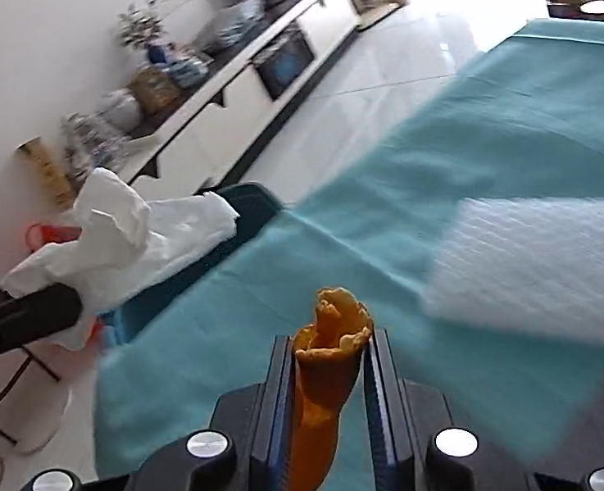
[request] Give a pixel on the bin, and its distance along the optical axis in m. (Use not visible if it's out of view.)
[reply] x=252, y=203, 0.484 meters
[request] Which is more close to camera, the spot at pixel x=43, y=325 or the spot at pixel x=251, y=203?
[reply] spot at pixel x=43, y=325
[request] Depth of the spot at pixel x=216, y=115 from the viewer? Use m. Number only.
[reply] 1.925
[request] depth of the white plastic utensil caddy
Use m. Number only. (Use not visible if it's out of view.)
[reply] not visible
